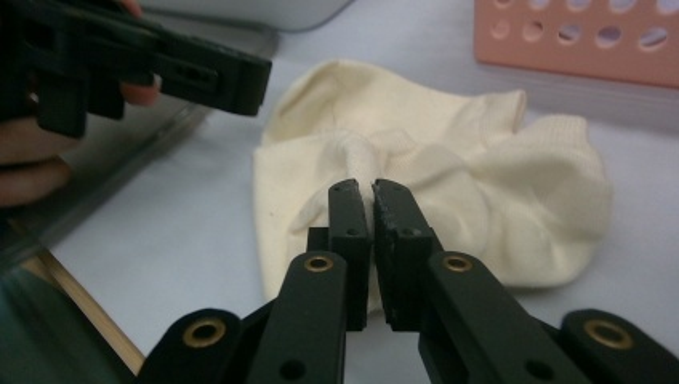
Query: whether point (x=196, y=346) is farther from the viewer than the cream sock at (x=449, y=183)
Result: No
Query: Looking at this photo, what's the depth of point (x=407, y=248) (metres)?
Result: Roughly 0.073 m.
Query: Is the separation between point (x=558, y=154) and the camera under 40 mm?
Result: No
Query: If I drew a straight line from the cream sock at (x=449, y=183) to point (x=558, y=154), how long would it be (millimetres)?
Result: Roughly 29 mm in a straight line.
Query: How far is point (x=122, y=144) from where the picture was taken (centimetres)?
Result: I'd estimate 21.5 cm.
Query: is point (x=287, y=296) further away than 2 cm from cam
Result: Yes
